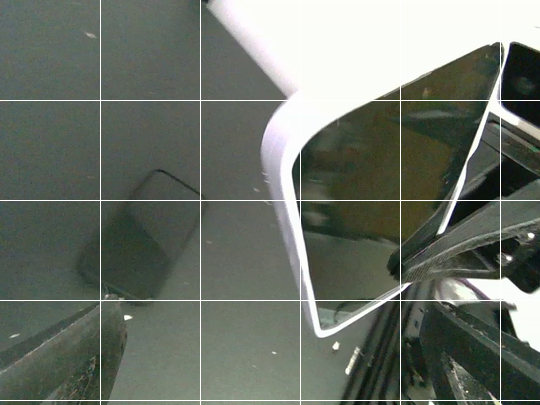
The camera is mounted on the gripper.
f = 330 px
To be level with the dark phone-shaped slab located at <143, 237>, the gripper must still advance 218 mm.
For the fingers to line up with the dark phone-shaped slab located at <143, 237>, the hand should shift 135 mm to the left.
